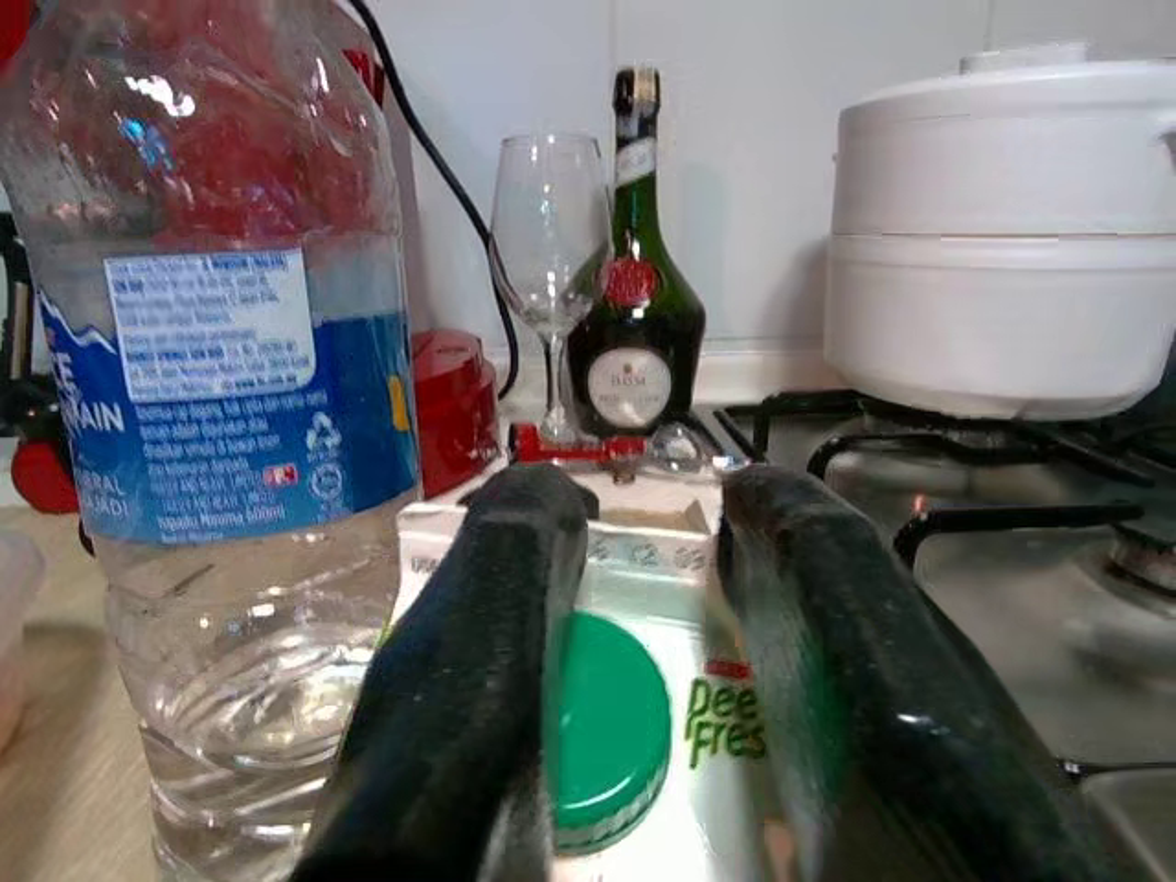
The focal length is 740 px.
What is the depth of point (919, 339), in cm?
39.1
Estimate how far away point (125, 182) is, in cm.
10.7
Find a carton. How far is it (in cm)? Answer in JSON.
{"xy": [717, 715], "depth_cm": 9.9}
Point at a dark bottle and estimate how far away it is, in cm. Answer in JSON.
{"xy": [634, 302], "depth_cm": 47.3}
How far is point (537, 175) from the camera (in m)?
0.436
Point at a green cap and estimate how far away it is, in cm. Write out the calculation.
Pixel: (607, 743)
Edge pixels: (611, 843), (618, 625)
Size in the image = √((618 - 611)² + (843 - 625)²) = 218 px
Physical size ≈ 2.8 cm
Distance from the camera = focal length · physical size / size in the image = 740 · 2.8 / 218 = 9.5 cm
